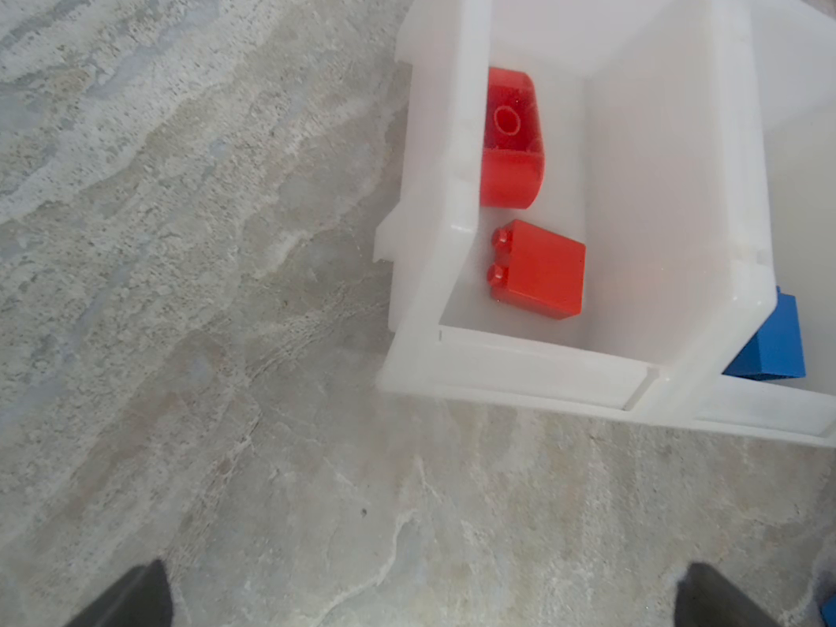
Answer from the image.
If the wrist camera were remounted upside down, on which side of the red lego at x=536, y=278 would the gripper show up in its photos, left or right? Right
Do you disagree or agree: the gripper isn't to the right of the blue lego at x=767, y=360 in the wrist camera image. Agree
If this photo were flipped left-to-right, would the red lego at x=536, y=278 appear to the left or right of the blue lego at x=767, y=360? Right
